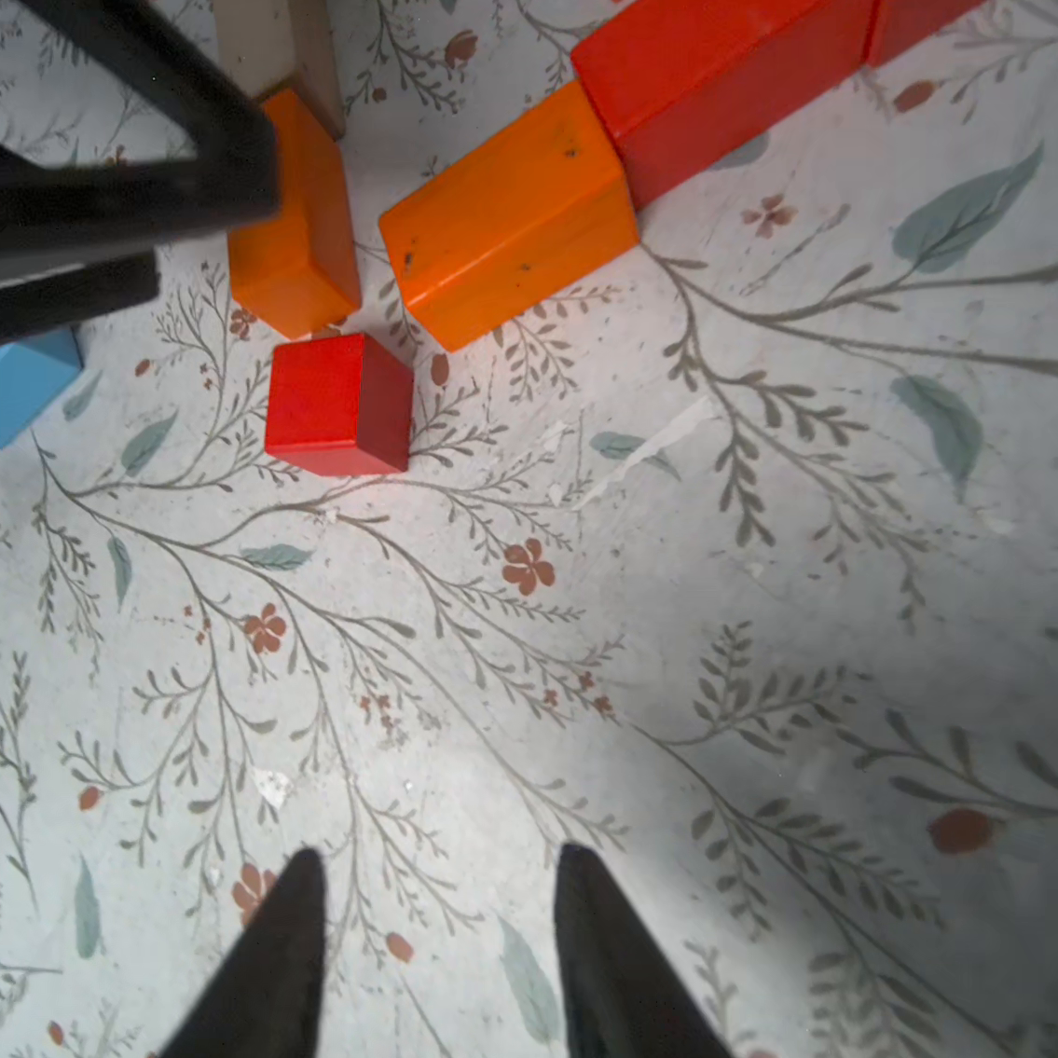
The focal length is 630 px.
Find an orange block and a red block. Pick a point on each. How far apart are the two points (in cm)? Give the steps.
Orange block: pixel (518, 222), depth ≈ 15.2 cm
Red block: pixel (338, 392), depth ≈ 16.6 cm
Offset across the image ≈ 5.8 cm
Depth offset = 16.6 − 15.2 = 1.4 cm
Total distance = √(offset across the image² + depth offset²) = √(5.8² + 1.4²) = 6.0 cm
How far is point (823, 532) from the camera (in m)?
0.141
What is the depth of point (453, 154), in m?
0.199
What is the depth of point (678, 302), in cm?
16.3
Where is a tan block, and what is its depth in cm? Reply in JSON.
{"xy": [276, 51], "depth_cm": 19.6}
